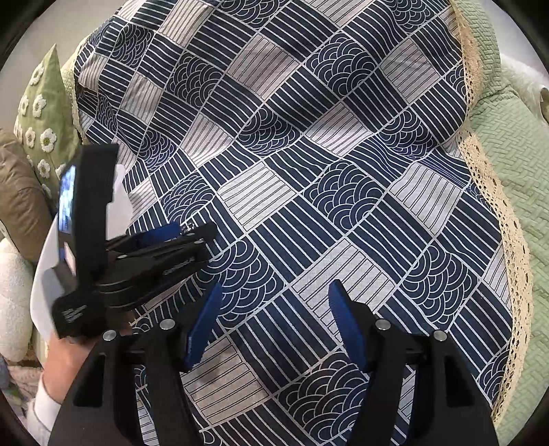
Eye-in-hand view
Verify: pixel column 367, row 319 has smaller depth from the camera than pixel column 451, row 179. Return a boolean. True
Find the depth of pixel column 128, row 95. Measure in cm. Roughly 23.7 cm
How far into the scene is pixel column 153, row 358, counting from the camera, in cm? Roughly 5.4 cm
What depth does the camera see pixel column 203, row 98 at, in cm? Roughly 25.3 cm
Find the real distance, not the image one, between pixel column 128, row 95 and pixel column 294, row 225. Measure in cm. Roughly 34.4 cm
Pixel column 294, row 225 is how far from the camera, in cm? Roughly 21.8 cm
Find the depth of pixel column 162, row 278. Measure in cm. Roughly 12.2 cm
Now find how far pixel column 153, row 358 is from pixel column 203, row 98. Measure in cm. Roughly 31.2 cm
